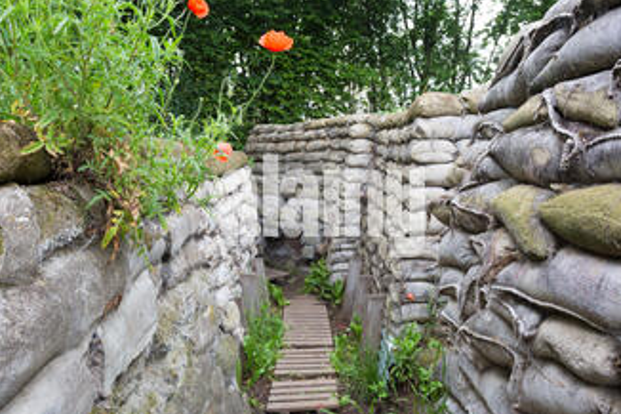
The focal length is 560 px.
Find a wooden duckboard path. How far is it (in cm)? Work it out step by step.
Position in the image: (305, 361)
Edges: (300, 411), (309, 296)
Size in the image = sqrt((309 - 300)**2 + (411 - 296)**2) = 115 px
True size ~ 90.4 cm
Distance from the camera = focal length * true size / size in the image = 560 * 90.4 / 115 = 440.2 cm
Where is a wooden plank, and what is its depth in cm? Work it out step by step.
Position in the image: (301, 407)
Edges: (267, 409), (338, 403)
Size in the image = sqrt((338 - 267)**2 + (409 - 403)**2) = 71 px
True size ~ 47.4 cm
Distance from the camera = focal length * true size / size in the image = 560 * 47.4 / 71 = 373.9 cm
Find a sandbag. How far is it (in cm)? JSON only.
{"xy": [587, 289], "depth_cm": 172.1}
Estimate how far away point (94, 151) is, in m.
1.726
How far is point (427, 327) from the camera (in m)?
4.280
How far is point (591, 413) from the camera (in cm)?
168.3
